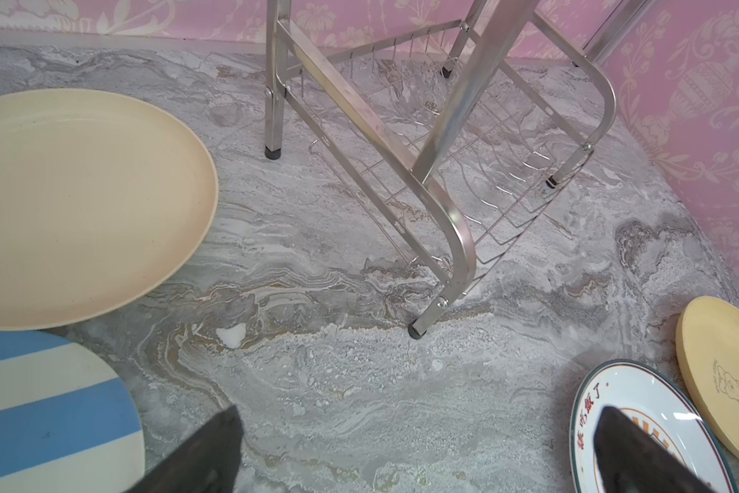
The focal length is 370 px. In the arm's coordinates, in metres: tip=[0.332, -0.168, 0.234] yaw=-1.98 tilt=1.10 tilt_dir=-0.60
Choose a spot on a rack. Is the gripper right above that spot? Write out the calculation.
Rack: pixel (277, 68)
Going straight down, the gripper lands at: (302, 468)
Gap right in the image ≈ -0.077 m
Gap up in the image ≈ 0.256 m
Image right, in the arm's axes = (cos(yaw), sin(yaw)) = (cos(-1.98), sin(-1.98)) = (-0.398, -0.917)
Image up, in the arm's axes = (-sin(yaw), cos(yaw)) = (0.917, -0.398)
Move = gap right × image right + gap up × image up = -0.077 × (-0.398, -0.917) + 0.256 × (0.917, -0.398) = (0.265, -0.031) m
New position = tip + move = (0.332, -0.168) + (0.265, -0.031) = (0.597, -0.199) m
Distance to move = √(0.265² + (-0.031)²) = 0.267 m
Lined up (within 0.02 m)? 0.267 ≥ 0.02, so no
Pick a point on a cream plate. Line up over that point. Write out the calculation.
Cream plate: pixel (49, 204)
Going straight down, the gripper lands at: (302, 468)
Gap right in the image ≈ -0.221 m
Gap up in the image ≈ 0.161 m
Image right, in the arm's axes = (cos(yaw), sin(yaw)) = (cos(-1.98), sin(-1.98)) = (-0.398, -0.917)
Image up, in the arm's axes = (-sin(yaw), cos(yaw)) = (0.917, -0.398)
Move = gap right × image right + gap up × image up = -0.221 × (-0.398, -0.917) + 0.161 × (0.917, -0.398) = (0.236, 0.139) m
New position = tip + move = (0.332, -0.168) + (0.236, 0.139) = (0.568, -0.029) m
Distance to move = √(0.236² + 0.139²) = 0.274 m
Lined up before the move (within 0.02 m)? 0.274 ≥ 0.02, so no
